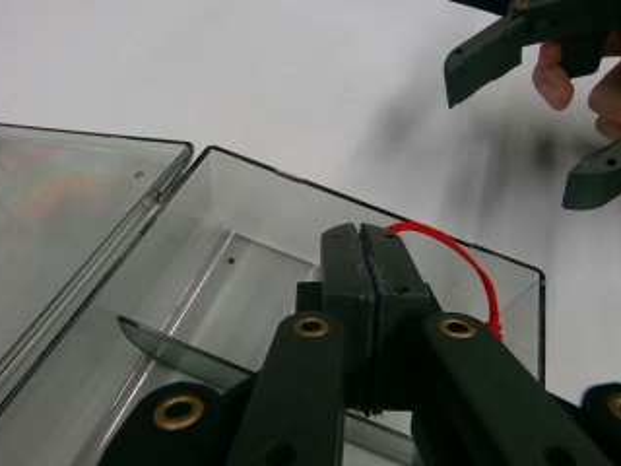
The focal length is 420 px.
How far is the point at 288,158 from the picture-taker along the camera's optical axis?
21.8 centimetres

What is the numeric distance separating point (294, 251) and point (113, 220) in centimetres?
7.8

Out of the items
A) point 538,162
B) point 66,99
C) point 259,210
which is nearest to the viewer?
point 259,210

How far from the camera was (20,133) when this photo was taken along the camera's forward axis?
20.4 cm

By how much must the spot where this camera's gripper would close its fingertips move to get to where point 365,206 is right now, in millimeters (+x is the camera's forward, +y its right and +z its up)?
(28, 6, 16)

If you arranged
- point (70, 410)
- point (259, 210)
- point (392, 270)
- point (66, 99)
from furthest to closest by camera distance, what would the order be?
point (66, 99)
point (259, 210)
point (70, 410)
point (392, 270)

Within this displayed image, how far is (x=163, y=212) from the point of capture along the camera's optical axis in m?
0.133

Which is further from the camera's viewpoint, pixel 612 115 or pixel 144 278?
pixel 612 115

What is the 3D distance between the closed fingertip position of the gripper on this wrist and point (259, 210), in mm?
63

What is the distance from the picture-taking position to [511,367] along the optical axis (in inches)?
2.37

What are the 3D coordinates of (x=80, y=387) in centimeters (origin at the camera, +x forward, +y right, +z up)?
(12.7, -6.9, -4.6)

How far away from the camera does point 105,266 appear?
118 mm

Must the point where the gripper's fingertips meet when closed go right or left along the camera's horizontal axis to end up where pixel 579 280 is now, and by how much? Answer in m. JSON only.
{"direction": "right", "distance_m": 0.115}

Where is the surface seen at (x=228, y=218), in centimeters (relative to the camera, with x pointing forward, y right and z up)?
(17.8, -3.5, 0.6)

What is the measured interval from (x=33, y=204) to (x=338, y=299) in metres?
0.161

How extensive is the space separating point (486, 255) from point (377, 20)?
24.6 cm

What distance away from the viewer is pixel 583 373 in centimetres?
16.8

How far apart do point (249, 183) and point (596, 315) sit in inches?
6.45

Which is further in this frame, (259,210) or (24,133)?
(24,133)

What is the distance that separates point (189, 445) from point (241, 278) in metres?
0.122

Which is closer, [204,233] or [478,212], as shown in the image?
[204,233]

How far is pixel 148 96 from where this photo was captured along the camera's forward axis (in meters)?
0.233

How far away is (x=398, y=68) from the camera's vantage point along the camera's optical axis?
0.281m

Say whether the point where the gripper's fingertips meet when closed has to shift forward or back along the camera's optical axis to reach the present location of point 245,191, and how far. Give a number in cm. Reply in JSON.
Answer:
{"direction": "forward", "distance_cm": 4.5}

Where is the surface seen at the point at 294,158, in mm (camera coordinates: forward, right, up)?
(219, -8, 39)

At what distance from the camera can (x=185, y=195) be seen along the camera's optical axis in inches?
5.68

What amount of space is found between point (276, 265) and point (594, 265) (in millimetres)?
156
